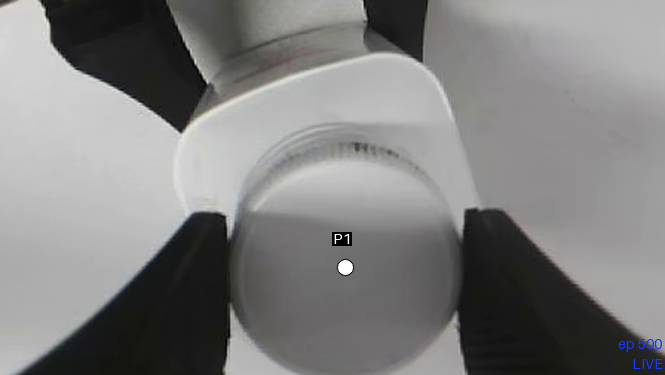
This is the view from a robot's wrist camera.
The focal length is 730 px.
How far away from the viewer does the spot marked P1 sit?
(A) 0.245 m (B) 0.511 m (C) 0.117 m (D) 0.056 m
C
